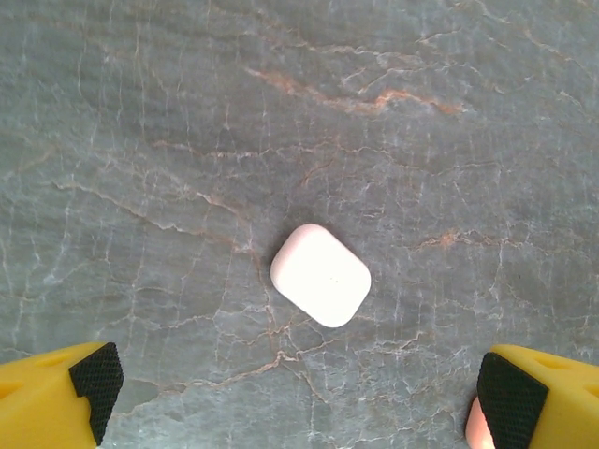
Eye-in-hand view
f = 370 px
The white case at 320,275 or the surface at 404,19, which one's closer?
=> the white case at 320,275
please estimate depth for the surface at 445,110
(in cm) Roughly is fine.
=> about 28 centimetres
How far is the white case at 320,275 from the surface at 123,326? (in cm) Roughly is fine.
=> about 10 centimetres
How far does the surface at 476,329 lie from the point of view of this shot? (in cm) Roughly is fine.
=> about 28 centimetres
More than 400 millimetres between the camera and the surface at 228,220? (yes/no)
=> no
